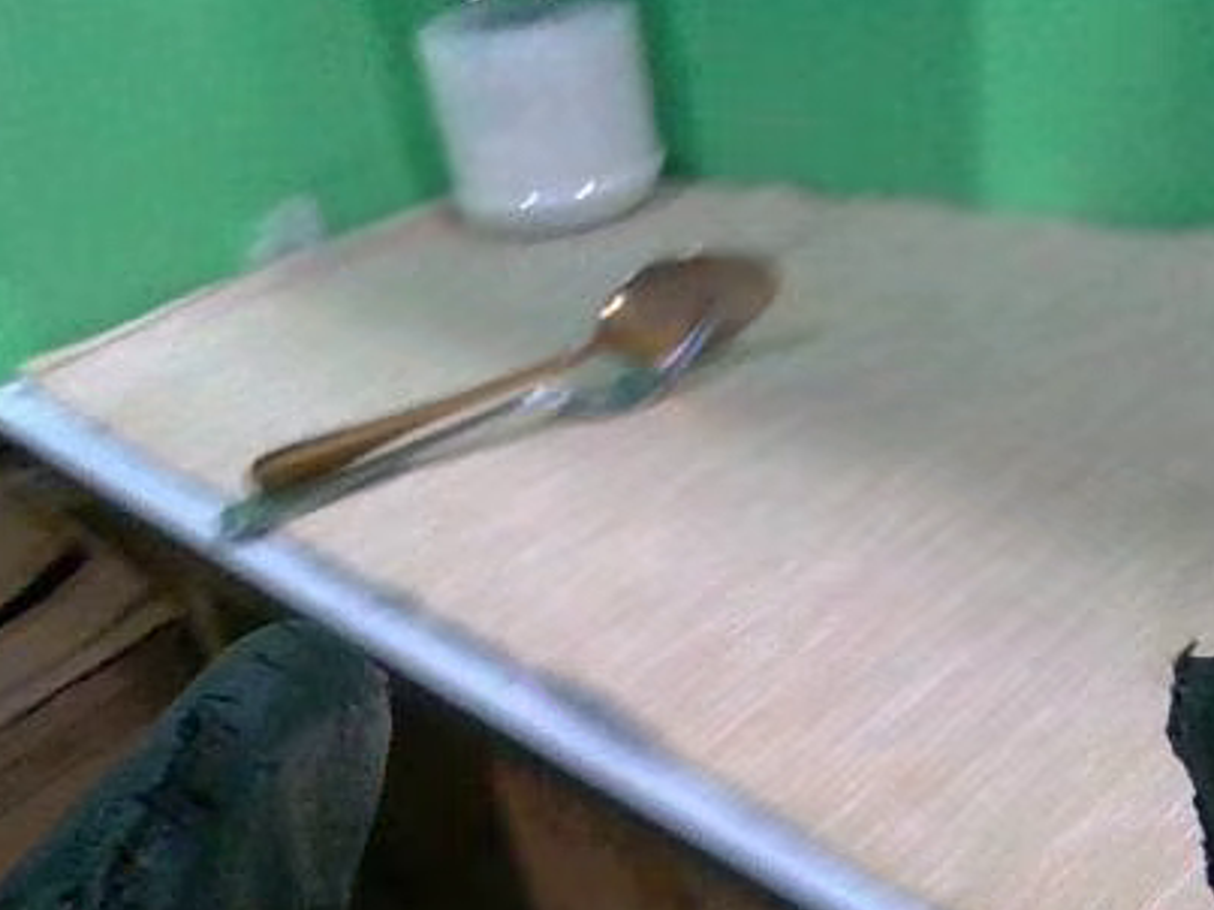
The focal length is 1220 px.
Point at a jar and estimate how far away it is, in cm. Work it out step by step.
Position in the image: (531, 19)
Endpoints: (422, 68), (639, 32)
Apparent size = √((639 - 422)² + (68 - 32)²) = 220 px
Actual size ≈ 10.3 cm
Distance from the camera = focal length × actual size / apparent size = 1220 × 10.3 / 220 = 57.1 cm
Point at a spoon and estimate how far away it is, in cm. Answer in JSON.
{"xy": [679, 308], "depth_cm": 41.2}
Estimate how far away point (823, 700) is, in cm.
27.6
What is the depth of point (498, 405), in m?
0.424
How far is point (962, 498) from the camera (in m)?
0.336
